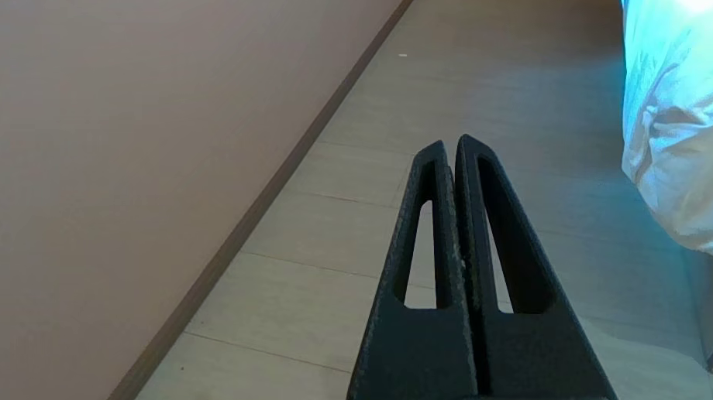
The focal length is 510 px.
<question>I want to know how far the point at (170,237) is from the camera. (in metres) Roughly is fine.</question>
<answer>0.88</answer>
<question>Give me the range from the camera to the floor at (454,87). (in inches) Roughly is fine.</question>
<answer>59</answer>
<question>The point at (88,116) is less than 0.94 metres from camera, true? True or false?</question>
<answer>True</answer>
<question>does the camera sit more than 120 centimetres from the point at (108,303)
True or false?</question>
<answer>False</answer>
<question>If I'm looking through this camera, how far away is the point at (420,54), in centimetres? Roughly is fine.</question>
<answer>169</answer>
